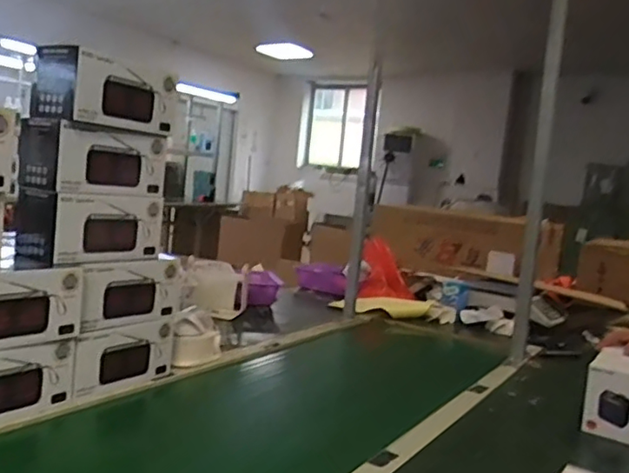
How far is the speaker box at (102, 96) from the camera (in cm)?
95.0
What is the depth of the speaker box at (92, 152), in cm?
97.7
